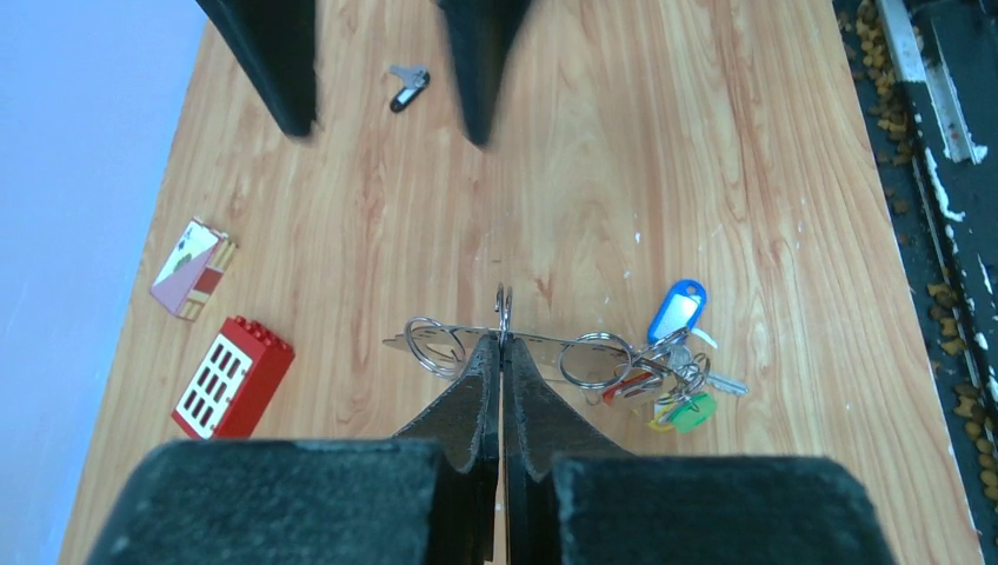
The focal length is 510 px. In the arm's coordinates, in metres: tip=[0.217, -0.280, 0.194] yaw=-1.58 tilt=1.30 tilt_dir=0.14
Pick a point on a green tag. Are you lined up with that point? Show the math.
Green tag: pixel (691, 414)
Spot straight below the gripper: (645, 417)
Error right in the picture ~ 0.025 m
Error up in the picture ~ 0.000 m
Picture right, in the arm's axes = (cos(yaw), sin(yaw)) = (cos(-1.58), sin(-1.58)) = (-0.009, -1.000)
Picture up, in the arm's axes = (-sin(yaw), cos(yaw)) = (1.000, -0.009)
Move = error right * picture right + error up * picture up = 0.025 * (-0.009, -1.000) + 0.000 * (1.000, -0.009) = (0.000, -0.025) m
New position = tip + move = (0.217, -0.280) + (0.000, -0.025) = (0.217, -0.305) m
Distance to move = sqrt(0.000**2 + (-0.025)**2) = 0.025 m
Lined up (within 0.02 m)? 0.025 >= 0.02, so no
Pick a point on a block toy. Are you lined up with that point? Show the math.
Block toy: pixel (223, 403)
Spot straight below the gripper: (645, 417)
Error right in the picture ~ -0.323 m
Error up in the picture ~ 0.021 m
Picture right, in the arm's axes = (cos(yaw), sin(yaw)) = (cos(-1.58), sin(-1.58)) = (-0.009, -1.000)
Picture up, in the arm's axes = (-sin(yaw), cos(yaw)) = (1.000, -0.009)
Move = error right * picture right + error up * picture up = -0.323 * (-0.009, -1.000) + 0.021 * (1.000, -0.009) = (0.024, 0.323) m
New position = tip + move = (0.217, -0.280) + (0.024, 0.323) = (0.241, 0.043) m
Distance to move = sqrt(0.024**2 + 0.323**2) = 0.324 m
Lined up (within 0.02 m)? 0.324 >= 0.02, so no
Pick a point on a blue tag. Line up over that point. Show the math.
Blue tag: pixel (684, 303)
Spot straight below the gripper: (645, 417)
Error right in the picture ~ 0.031 m
Error up in the picture ~ 0.060 m
Picture right, in the arm's axes = (cos(yaw), sin(yaw)) = (cos(-1.58), sin(-1.58)) = (-0.009, -1.000)
Picture up, in the arm's axes = (-sin(yaw), cos(yaw)) = (1.000, -0.009)
Move = error right * picture right + error up * picture up = 0.031 * (-0.009, -1.000) + 0.060 * (1.000, -0.009) = (0.060, -0.032) m
New position = tip + move = (0.217, -0.280) + (0.060, -0.032) = (0.277, -0.312) m
Distance to move = sqrt(0.060**2 + (-0.032)**2) = 0.068 m
Lined up already (within 0.02 m)? 0.068 >= 0.02, so no
